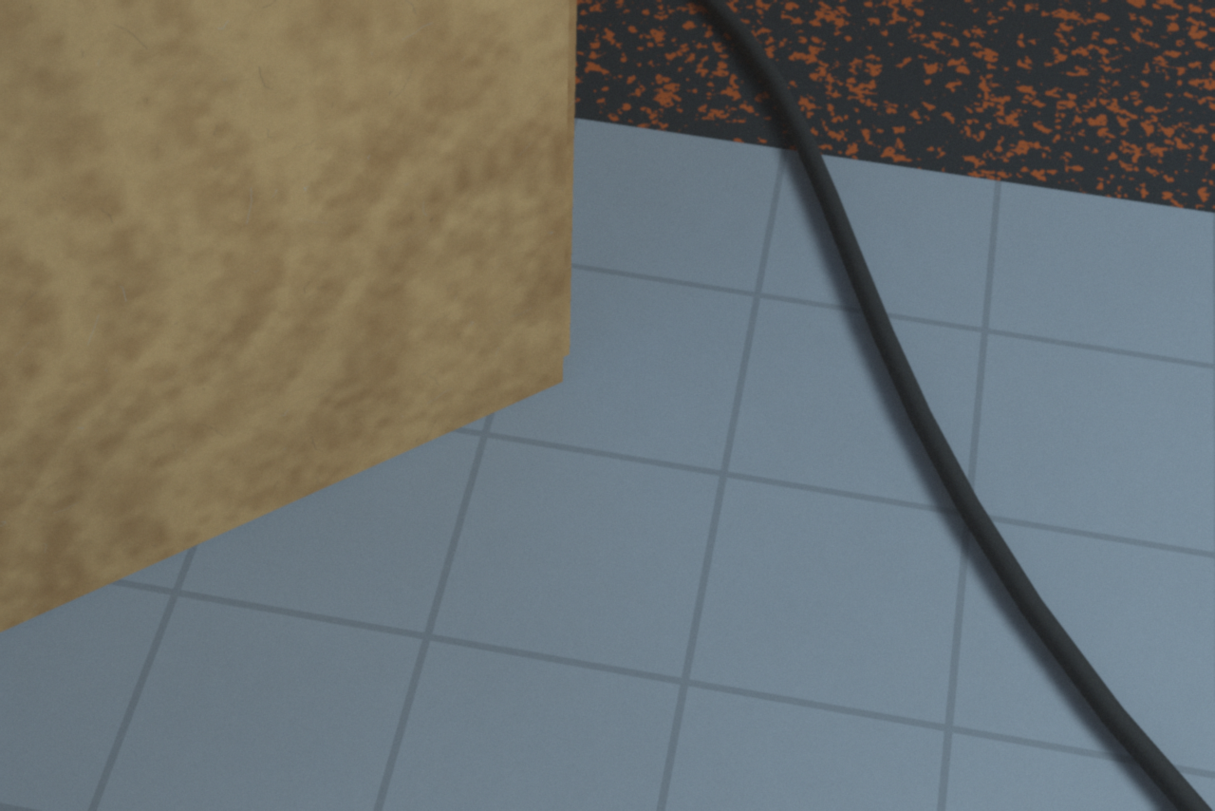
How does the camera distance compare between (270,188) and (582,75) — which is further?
(582,75)

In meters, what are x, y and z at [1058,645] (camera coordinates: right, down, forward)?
(0.059, 0.031, 0.263)

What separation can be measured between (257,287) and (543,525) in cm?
5.7

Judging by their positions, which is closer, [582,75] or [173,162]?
[173,162]

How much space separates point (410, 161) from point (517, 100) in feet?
0.050

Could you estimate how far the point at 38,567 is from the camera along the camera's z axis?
0.258 metres

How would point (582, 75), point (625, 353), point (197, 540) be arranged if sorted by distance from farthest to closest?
point (582, 75), point (625, 353), point (197, 540)

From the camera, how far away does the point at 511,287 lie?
0.885 feet

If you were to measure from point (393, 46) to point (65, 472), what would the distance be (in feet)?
0.224

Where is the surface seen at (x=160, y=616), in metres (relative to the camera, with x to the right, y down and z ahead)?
(-0.059, 0.028, 0.266)

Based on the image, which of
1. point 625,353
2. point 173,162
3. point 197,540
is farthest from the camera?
point 625,353

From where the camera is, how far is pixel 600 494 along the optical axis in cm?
28.0

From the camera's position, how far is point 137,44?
8.15 inches

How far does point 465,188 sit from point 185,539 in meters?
0.063

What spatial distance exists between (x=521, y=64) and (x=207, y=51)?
1.67 inches

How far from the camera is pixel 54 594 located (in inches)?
10.39

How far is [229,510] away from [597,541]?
5.0 cm

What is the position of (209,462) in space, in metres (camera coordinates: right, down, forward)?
(-0.052, 0.007, 0.262)

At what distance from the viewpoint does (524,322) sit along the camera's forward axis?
277 millimetres

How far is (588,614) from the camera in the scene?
0.879 ft

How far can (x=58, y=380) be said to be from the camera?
236mm

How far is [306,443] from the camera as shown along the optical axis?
0.885 ft
